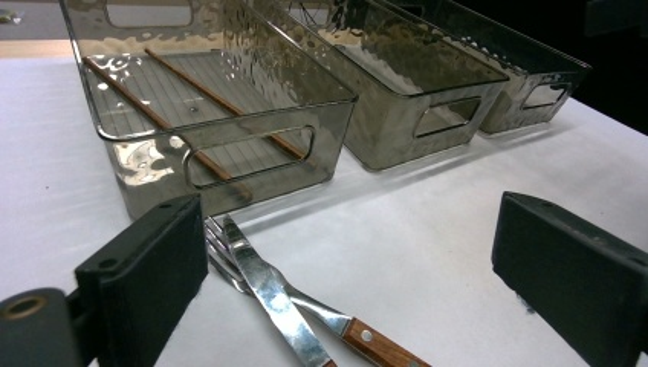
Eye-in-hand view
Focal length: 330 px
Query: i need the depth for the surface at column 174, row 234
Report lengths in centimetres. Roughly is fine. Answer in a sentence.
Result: The distance between the lens and the surface at column 174, row 234 is 7cm.
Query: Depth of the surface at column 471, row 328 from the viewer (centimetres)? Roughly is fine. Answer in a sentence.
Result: The camera is separated from the surface at column 471, row 328 by 20cm.
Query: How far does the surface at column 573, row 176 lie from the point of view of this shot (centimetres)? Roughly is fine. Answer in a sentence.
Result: From the lens, the surface at column 573, row 176 is about 36cm away.
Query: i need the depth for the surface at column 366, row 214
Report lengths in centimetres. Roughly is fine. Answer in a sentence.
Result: Relative to the camera, the surface at column 366, row 214 sits at a depth of 26cm.
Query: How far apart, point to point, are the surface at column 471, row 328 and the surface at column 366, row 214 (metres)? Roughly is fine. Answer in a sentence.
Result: The real-world distance between the surface at column 471, row 328 and the surface at column 366, row 214 is approximately 0.10m.
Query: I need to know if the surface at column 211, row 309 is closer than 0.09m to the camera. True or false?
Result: False
